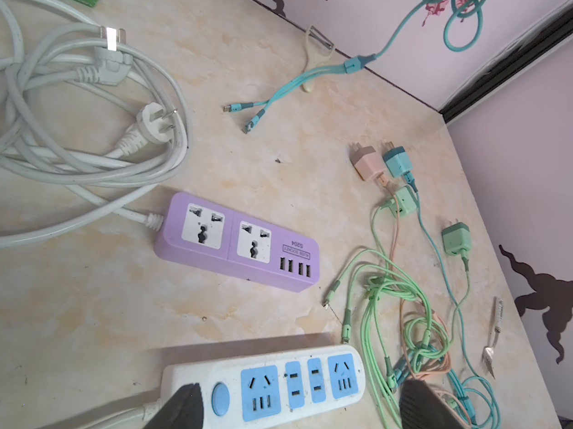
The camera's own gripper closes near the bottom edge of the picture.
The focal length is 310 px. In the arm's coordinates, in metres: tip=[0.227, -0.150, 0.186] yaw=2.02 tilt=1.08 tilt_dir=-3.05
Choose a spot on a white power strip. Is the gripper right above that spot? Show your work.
White power strip: at (260, 392)
Spot straight below the gripper: (162, 408)
Offset right in the picture ≈ 0.066 m
Offset up in the picture ≈ 0.010 m
Picture right, in the arm's axes = (cos(yaw), sin(yaw)) = (cos(2.02), sin(2.02)) = (-0.434, 0.901)
Picture up, in the arm's axes = (-sin(yaw), cos(yaw)) = (-0.901, -0.434)
Move = offset right · picture right + offset up · picture up = 0.066 · (-0.434, 0.901) + 0.010 · (-0.901, -0.434) = (-0.038, 0.055) m
New position = tip + move = (0.227, -0.150) + (-0.038, 0.055) = (0.189, -0.095) m
Distance to move = √((-0.038)² + 0.055²) = 0.067 m
Lined up (within 0.02 m)? 0.067 ≥ 0.02, so no
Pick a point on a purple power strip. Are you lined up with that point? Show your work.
Purple power strip: at (211, 238)
Spot straight below the gripper: (162, 408)
Offset right in the picture ≈ 0.009 m
Offset up in the picture ≈ 0.122 m
Picture right, in the arm's axes = (cos(yaw), sin(yaw)) = (cos(2.02), sin(2.02)) = (-0.434, 0.901)
Picture up, in the arm's axes = (-sin(yaw), cos(yaw)) = (-0.901, -0.434)
Move = offset right · picture right + offset up · picture up = 0.009 · (-0.434, 0.901) + 0.122 · (-0.901, -0.434) = (-0.114, -0.045) m
New position = tip + move = (0.227, -0.150) + (-0.114, -0.045) = (0.113, -0.195) m
Distance to move = √((-0.114)² + (-0.045)²) = 0.123 m
Lined up (within 0.02 m)? 0.123 ≥ 0.02, so no
